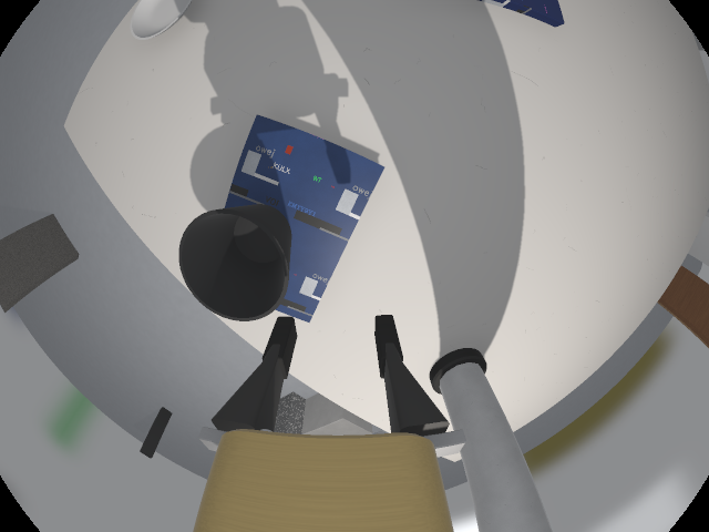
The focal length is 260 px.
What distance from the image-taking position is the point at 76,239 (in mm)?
967

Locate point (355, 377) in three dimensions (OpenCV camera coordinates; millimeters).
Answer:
(1, 161, 347)

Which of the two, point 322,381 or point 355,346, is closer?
point 355,346

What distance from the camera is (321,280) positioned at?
0.257m

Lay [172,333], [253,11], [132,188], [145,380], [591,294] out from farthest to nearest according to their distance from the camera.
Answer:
[145,380] → [172,333] → [591,294] → [132,188] → [253,11]

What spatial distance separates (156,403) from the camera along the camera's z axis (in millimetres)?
1651

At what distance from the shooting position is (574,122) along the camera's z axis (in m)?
0.199

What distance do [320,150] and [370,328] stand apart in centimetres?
21.1

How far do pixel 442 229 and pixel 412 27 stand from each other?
21.7 centimetres

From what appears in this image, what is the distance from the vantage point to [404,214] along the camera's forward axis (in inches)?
9.84

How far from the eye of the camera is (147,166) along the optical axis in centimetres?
21.0

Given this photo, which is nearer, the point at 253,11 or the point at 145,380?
the point at 253,11

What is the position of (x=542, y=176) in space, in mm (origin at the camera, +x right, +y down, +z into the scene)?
(221, -105, 232)

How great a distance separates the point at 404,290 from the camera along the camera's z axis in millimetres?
288

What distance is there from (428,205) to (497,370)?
31.7 centimetres

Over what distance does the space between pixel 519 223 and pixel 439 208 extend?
4.24 inches

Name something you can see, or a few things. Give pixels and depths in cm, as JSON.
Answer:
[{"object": "cup", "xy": [237, 261], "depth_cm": 22.7}, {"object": "book", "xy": [307, 200], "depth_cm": 22.2}]

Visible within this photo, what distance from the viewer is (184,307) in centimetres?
118.9
